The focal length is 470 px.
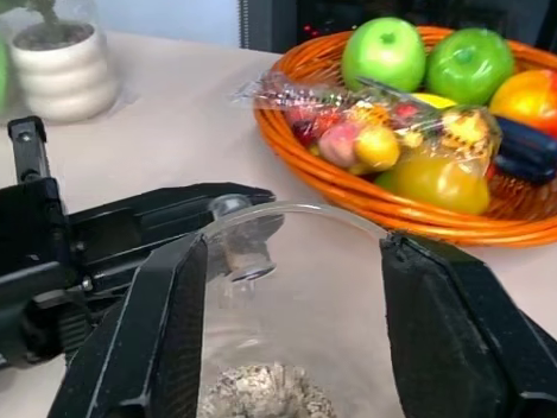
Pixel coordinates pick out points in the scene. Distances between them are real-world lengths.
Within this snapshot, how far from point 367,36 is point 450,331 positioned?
372 mm

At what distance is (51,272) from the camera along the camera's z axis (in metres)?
0.128

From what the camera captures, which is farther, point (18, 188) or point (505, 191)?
point (505, 191)

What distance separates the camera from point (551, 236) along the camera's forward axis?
280mm

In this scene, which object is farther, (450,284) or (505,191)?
(505,191)

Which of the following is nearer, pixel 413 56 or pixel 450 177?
pixel 450 177

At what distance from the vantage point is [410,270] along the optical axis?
0.083 meters

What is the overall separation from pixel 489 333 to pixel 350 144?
0.261 metres

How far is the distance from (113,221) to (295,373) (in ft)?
0.284

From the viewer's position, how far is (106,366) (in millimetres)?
59

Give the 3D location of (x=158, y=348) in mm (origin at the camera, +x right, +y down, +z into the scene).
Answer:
(-16, 19, 61)

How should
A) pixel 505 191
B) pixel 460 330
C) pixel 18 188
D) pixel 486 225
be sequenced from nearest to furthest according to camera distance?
1. pixel 460 330
2. pixel 18 188
3. pixel 486 225
4. pixel 505 191

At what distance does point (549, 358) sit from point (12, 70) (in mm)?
462

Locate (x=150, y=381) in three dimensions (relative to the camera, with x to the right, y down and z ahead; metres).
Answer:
(-0.016, 0.021, 0.057)

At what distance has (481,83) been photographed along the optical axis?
0.390m

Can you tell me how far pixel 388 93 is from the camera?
14.91 inches

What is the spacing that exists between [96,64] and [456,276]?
17.33 inches

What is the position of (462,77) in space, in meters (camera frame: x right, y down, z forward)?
(0.149, -0.107, 0.393)

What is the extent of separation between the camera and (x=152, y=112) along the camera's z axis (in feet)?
1.549

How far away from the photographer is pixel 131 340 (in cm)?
6.3

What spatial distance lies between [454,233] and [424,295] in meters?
0.221

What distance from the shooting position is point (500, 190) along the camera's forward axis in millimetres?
368

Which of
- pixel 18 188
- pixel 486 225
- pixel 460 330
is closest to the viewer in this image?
pixel 460 330
